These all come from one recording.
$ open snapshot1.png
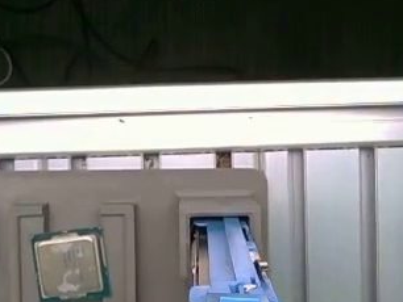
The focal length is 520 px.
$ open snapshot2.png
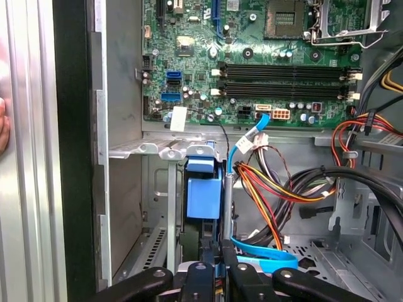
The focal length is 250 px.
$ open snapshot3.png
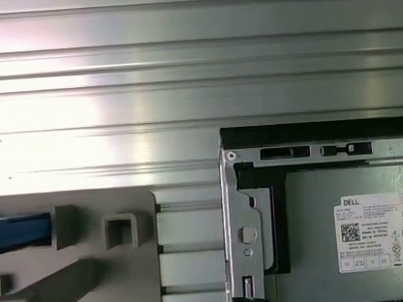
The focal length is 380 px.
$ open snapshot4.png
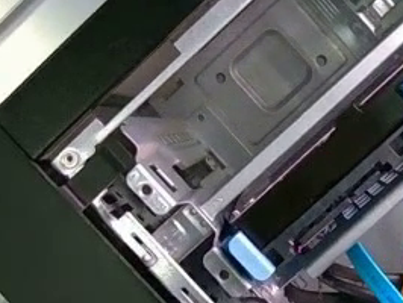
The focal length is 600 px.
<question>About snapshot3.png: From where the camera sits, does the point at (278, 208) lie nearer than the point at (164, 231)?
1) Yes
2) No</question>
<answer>1</answer>
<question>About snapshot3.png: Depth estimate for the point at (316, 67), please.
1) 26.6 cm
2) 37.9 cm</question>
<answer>2</answer>
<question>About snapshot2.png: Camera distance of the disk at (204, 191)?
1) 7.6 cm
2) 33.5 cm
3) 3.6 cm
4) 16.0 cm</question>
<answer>4</answer>
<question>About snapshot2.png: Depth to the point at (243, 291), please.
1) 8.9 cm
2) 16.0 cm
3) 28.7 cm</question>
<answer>1</answer>
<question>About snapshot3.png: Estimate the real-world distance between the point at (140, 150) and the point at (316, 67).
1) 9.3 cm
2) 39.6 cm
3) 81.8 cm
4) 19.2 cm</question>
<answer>4</answer>
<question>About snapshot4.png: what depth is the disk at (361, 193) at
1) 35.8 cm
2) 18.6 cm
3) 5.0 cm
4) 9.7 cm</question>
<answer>2</answer>
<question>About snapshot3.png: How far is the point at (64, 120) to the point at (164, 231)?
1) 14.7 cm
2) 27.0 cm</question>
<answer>1</answer>
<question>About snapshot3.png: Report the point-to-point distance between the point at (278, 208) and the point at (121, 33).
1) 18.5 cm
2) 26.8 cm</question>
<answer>2</answer>
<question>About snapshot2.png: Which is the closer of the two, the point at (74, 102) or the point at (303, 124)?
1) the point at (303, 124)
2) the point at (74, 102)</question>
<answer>2</answer>
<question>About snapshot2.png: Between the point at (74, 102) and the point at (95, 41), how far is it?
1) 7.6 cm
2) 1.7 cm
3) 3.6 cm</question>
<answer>3</answer>
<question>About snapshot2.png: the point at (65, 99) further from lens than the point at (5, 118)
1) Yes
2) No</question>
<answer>2</answer>
